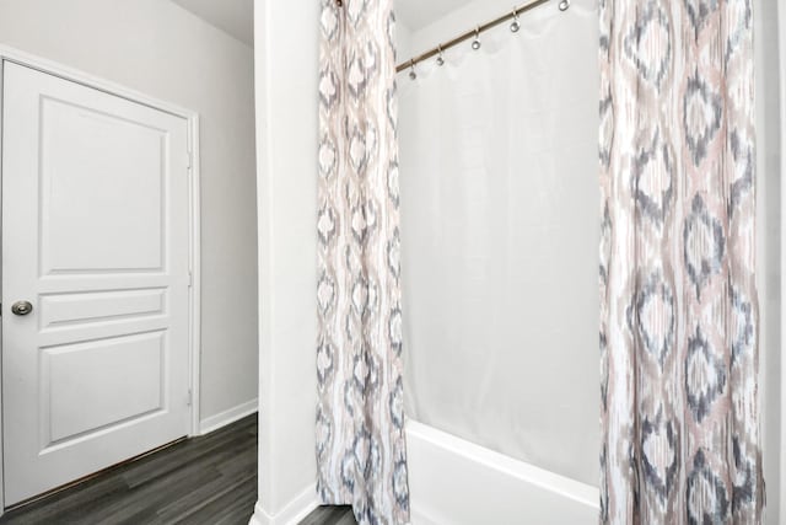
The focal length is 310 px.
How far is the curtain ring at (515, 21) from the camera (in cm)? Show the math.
Edges: (517, 11), (513, 32)
Actual span ≈ 8.3 cm
Apparent span = √((517 - 513)² + (32 - 11)²) = 21 px
Depth = focal length × actual span / apparent span = 310 × 8.3 / 21 = 122.5 cm
